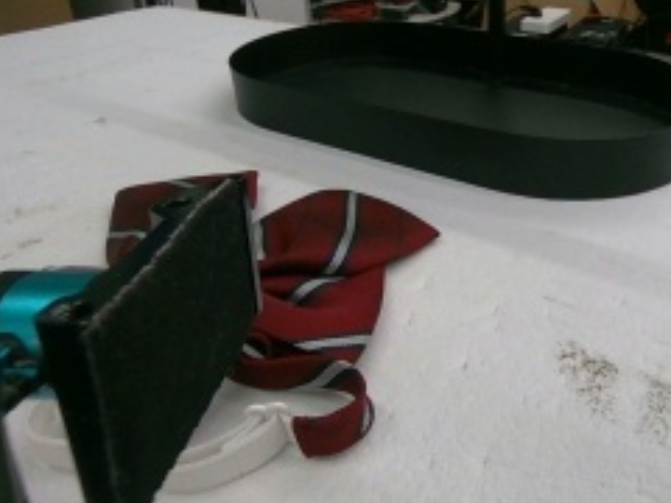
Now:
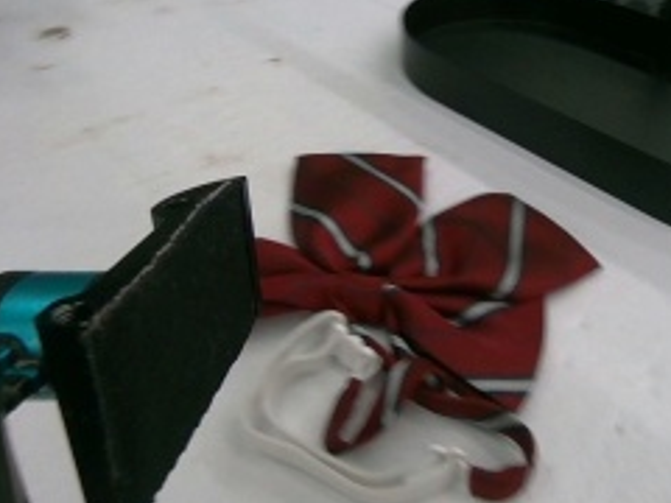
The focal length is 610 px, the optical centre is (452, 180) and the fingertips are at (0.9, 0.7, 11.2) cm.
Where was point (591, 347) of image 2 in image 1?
[434, 303]
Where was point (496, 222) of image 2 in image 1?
[328, 211]
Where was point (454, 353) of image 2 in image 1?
[279, 323]
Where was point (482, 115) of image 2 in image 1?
[321, 135]
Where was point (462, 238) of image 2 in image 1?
[290, 228]
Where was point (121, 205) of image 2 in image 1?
out of view
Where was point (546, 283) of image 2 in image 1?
[383, 254]
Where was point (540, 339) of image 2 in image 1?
[380, 303]
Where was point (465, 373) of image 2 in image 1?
[293, 339]
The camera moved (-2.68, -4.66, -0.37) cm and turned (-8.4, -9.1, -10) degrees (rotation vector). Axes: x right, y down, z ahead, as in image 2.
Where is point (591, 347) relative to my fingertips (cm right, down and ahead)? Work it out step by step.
Match in image 1: (434, 303)
Lens distortion: small
With the camera's turn undone = (434, 303) rotated by (8.4, 9.1, 10) degrees = (517, 216)
Shift in y = 216 - 347 = -131 px
Pixels from centre = 216 - 180 = 36 px
Depth = (focal length * move down - pixels from centre * move ahead) / shift = (610 * (-4.66) - 36 * (-0.37)) / (-131) = (-2842.6 - (-13.32)) / (-131) = -2829.28 / (-131) = 21.6 cm
Right of the camera = (x - centre x) * depth / focal length = (591 - 452) * 21.6 / 610 = 4.9 cm
Down from the camera = (y - centre y) * depth / focal length = (347 - 180) * 21.6 / 610 = 5.9 cm
Offset = (right, down, depth) - fingertips = (4.9, 5.9, 21.6) - (0.9, 0.7, 11.2) = (4.0, 5.2, 10.4) cm
Between the fingers? no
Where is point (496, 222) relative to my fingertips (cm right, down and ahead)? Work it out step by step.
Match in image 1: (328, 211)
Lens distortion: small
With the camera's turn undone = (328, 211) rotated by (8.4, 9.1, 10) degrees = (430, 109)
Shift in y = 109 - 222 = -113 px
Pixels from centre = 109 - 180 = -71 px
Depth = (focal length * move down - pixels from centre * move ahead) / shift = (610 * (-4.66) - (-71) * (-0.37)) / (-113) = (-2842.6 - 26.27) / (-113) = -2868.87 / (-113) = 25.4 cm
Right of the camera = (x - centre x) * depth / focal length = (496 - 452) * 25.4 / 610 = 1.8 cm
Down from the camera = (y - centre y) * depth / focal length = (222 - 180) * 25.4 / 610 = 1.7 cm
Offset = (right, down, depth) - fingertips = (1.8, 1.7, 25.4) - (0.9, 0.7, 11.2) = (0.9, 1.0, 14.2) cm
Between the fingers? no
